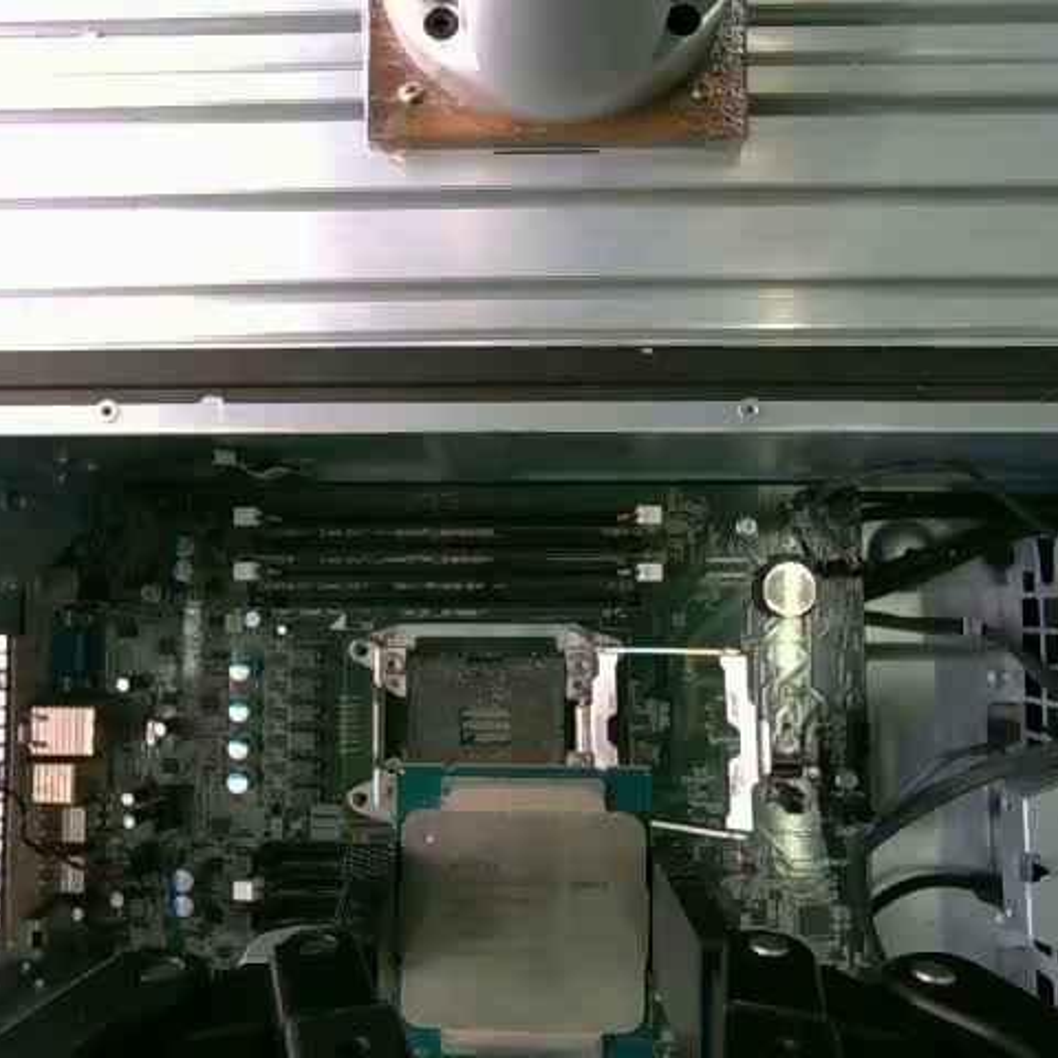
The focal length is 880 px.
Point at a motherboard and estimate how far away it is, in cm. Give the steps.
Location: (258, 640)
Opposite edges: (27, 709), (865, 709)
Apparent size = 865 - 27 = 838 px
Actual size ≈ 30.3 cm
Distance = focal length × actual size / apparent size = 880 × 30.3 / 838 = 31.8 cm
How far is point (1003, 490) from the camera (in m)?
0.332
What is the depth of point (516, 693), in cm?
32.7
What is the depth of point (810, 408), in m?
0.184
